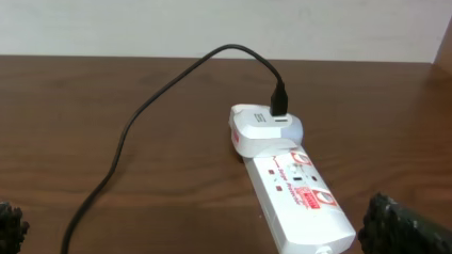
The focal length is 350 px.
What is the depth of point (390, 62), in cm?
66.5
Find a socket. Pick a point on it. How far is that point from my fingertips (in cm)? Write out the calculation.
Where the fingertips would meet: at (181, 233), depth ≈ 9.5 cm
Socket: at (297, 199), depth ≈ 29.8 cm
Forward = object depth - fingertip depth = 29.8 - 9.5 = 20.3 cm
Right of the fingertips ≈ 10.0 cm
Down from the fingertips ≈ 4.5 cm
Straight-line distance = sqrt(forward^2 + right^2 + down^2) = sqrt(20.3^2 + 10.0^2 + 4.5^2) = 23.1 cm
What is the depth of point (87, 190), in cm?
33.1
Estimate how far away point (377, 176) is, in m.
0.371
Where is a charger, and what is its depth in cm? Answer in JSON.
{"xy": [124, 133], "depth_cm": 39.6}
